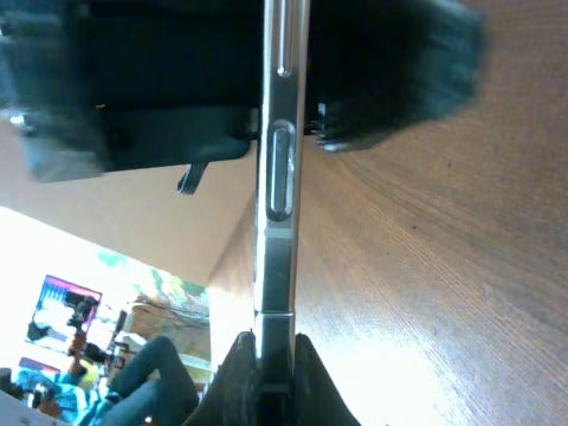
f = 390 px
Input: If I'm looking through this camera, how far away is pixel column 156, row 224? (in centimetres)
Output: The camera is 81.3 centimetres from pixel column 156, row 224.
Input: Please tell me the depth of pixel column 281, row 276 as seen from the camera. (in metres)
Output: It's 0.076 metres away.
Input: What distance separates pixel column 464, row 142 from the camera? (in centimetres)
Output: It's roughly 29.8 centimetres from the lens.
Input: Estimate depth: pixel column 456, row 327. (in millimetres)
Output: 239 millimetres or so.
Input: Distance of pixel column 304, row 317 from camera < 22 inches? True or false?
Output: true
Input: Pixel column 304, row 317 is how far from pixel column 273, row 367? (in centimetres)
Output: Around 34.2 centimetres.
